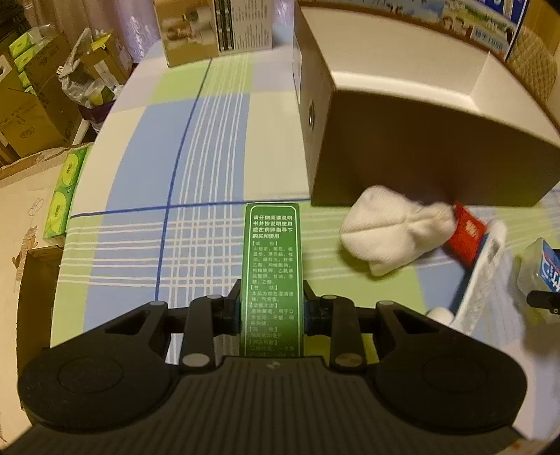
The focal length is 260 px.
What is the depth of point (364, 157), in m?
0.174
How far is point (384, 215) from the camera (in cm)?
16.6
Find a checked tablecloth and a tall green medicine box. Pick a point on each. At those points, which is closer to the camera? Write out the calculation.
Checked tablecloth: pixel (195, 167), depth ≈ 25.4 cm
Tall green medicine box: pixel (273, 245), depth ≈ 12.4 cm
Depths: 12.4 < 25.4
Closer: tall green medicine box
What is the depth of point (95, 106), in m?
0.690
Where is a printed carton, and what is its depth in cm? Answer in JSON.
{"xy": [217, 28], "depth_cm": 32.2}
